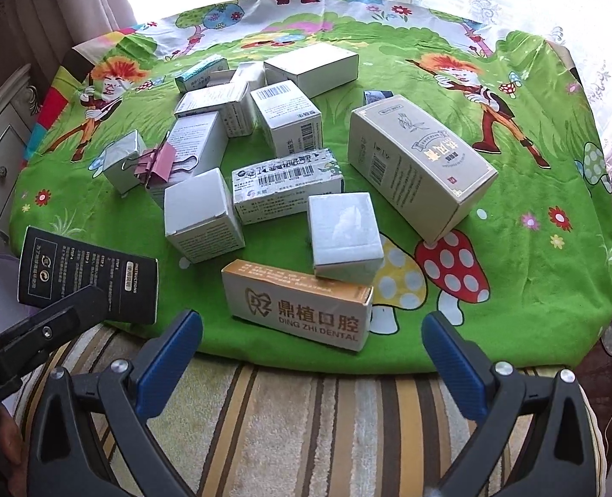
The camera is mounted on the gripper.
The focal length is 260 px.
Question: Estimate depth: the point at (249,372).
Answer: The z-distance from the camera to the point at (249,372) is 133 millimeters.

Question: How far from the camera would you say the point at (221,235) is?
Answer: The camera is separated from the point at (221,235) by 153 millimeters.

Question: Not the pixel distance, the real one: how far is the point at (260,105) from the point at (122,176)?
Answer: The segment joining the point at (260,105) and the point at (122,176) has a length of 142 millimeters.

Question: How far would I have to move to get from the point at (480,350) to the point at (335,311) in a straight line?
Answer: Going straight from the point at (480,350) to the point at (335,311) covers 64 millimeters.

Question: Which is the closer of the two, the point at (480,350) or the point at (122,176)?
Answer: Comparing how far the point at (480,350) and the point at (122,176) are from the camera, the nearer is the point at (480,350).

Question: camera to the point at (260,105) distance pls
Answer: The picture puts the point at (260,105) at a depth of 184 millimeters.

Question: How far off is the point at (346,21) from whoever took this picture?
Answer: The distance between the lens and the point at (346,21) is 366 millimeters.

